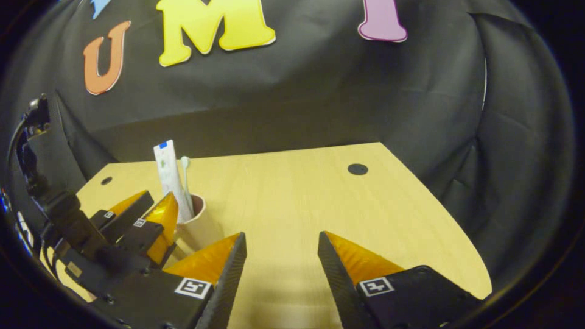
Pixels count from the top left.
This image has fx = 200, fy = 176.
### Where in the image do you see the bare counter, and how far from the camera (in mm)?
<318, 195>, 389 millimeters

